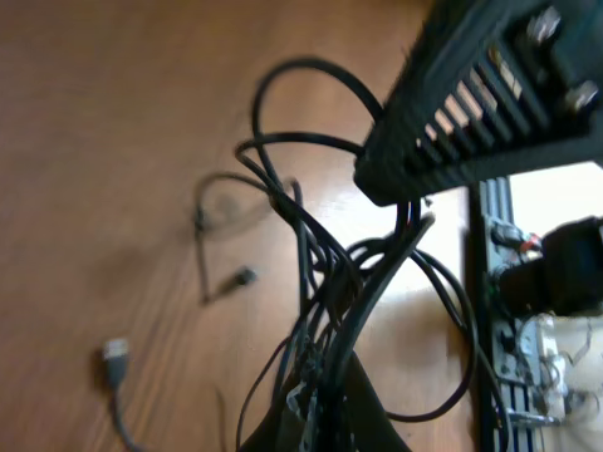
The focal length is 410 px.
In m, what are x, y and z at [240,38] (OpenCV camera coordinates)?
(-0.073, -0.227, 0.499)

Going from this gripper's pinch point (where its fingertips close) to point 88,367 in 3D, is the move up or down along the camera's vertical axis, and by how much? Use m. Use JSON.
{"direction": "down", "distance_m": 0.071}

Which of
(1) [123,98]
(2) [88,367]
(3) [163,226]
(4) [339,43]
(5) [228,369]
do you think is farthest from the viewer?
(4) [339,43]

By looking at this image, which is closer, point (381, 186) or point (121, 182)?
point (381, 186)

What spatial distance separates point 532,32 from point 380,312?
36.1 cm

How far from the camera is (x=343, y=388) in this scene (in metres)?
0.074

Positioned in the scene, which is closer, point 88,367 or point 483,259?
point 88,367

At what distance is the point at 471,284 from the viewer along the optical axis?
1.579 feet

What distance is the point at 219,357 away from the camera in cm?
35.0

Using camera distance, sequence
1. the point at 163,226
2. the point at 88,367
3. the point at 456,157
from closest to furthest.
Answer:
the point at 456,157 → the point at 88,367 → the point at 163,226

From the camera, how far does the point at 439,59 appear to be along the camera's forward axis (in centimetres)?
9.6

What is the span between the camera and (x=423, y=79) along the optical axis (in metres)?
0.100

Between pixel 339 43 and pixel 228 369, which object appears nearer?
pixel 228 369

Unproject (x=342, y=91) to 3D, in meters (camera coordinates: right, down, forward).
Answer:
(0.054, -0.176, 0.529)

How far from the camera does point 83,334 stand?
12.68 inches

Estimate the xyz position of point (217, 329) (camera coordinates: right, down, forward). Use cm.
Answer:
(-7.1, 8.9, 35.8)

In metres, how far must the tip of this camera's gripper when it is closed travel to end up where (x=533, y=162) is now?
0.076

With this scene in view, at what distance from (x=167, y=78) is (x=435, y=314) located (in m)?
0.385

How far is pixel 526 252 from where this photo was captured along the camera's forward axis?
1.612 feet

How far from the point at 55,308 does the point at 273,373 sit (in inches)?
7.00

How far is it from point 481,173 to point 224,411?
0.982 feet

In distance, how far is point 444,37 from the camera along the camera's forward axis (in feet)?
0.306

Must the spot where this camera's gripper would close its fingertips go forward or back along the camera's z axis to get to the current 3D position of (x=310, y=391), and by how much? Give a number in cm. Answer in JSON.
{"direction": "back", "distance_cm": 2.2}

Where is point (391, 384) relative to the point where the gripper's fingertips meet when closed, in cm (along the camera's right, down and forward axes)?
(8.2, 12.3, 30.1)

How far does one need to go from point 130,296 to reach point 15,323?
0.248ft

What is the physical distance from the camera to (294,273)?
0.405 m

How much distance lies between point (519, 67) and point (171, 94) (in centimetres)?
39.9
